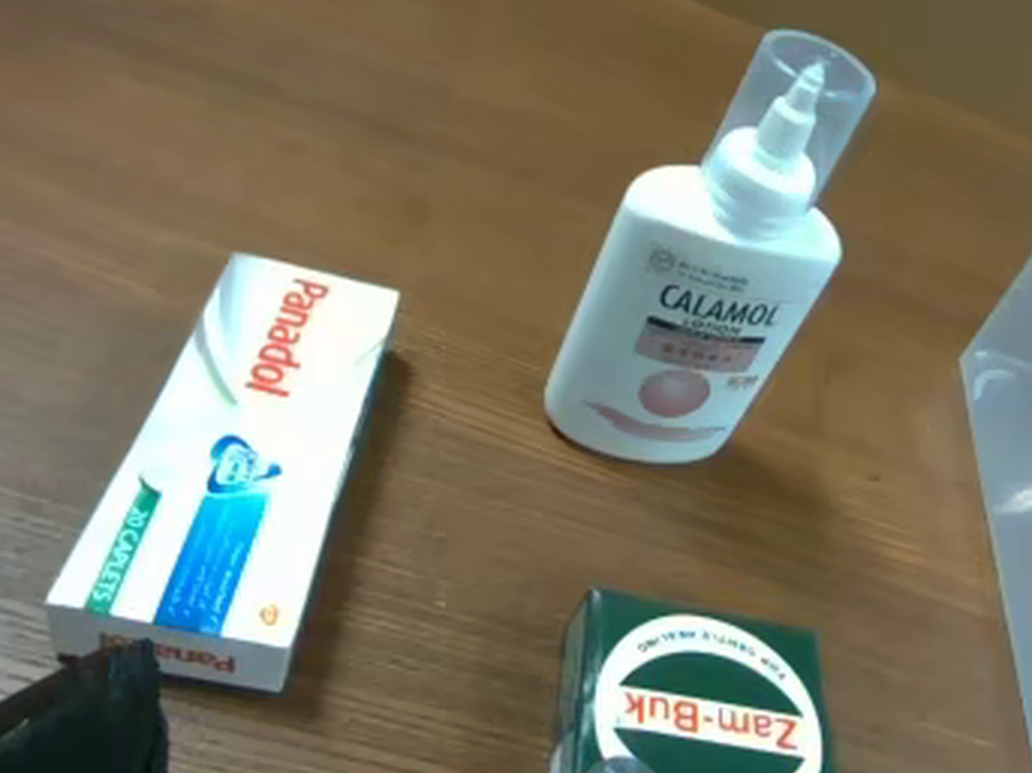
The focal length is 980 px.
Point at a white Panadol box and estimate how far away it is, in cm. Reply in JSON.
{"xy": [233, 470], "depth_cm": 23.4}
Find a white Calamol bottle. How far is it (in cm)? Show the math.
Location: (699, 293)
Edges: (625, 196), (811, 308)
Apparent span = √((811 - 625)² + (308 - 196)²) = 217 px
Real span ≈ 6.1 cm
Distance = focal length · real span / apparent span = 980 · 6.1 / 217 = 27.5 cm
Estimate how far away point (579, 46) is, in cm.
49.8
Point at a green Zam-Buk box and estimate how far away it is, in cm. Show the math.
Location: (696, 738)
Edges: (558, 730), (832, 769)
Apparent span = √((832 - 558)² + (769 - 730)²) = 277 px
Real span ≈ 6.5 cm
Distance = focal length · real span / apparent span = 980 · 6.5 / 277 = 23.0 cm
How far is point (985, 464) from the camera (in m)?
0.36
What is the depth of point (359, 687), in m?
0.23
